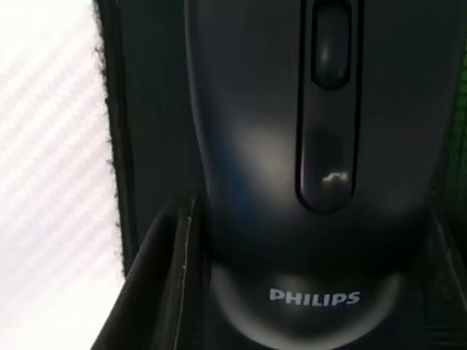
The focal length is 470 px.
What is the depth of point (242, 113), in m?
0.09
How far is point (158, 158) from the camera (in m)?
0.13
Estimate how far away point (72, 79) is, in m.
0.12
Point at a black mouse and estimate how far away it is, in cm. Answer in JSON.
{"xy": [326, 43], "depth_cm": 8.7}
